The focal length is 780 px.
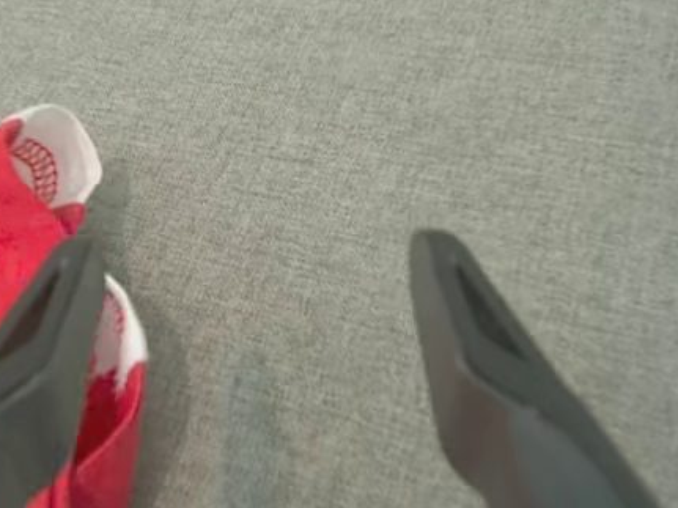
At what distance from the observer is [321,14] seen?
0.174 metres

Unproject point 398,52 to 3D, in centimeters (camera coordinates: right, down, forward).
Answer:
(1.3, -4.3, 16.6)

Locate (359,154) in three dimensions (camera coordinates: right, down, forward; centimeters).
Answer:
(0.4, -2.0, 15.6)

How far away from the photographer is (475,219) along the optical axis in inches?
5.77

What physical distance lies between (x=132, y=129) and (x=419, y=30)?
66 mm

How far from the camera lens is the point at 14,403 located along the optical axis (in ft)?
0.231

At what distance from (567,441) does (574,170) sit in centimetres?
8.1

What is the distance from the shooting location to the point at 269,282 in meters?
0.148

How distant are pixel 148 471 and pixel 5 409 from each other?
72 millimetres

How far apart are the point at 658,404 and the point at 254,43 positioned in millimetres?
108

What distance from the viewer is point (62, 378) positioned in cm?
7.8

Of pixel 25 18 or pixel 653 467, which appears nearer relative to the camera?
pixel 653 467

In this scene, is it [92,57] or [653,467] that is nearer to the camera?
[653,467]

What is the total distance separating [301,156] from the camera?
159 mm

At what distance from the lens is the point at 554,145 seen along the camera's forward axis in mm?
150

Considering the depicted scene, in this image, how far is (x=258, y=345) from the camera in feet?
0.471

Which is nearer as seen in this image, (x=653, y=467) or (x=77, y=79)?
(x=653, y=467)

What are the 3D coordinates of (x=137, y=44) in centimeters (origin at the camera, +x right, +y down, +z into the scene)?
(-4.8, -5.0, 17.9)

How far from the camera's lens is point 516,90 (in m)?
0.157

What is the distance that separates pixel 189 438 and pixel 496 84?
3.55 inches
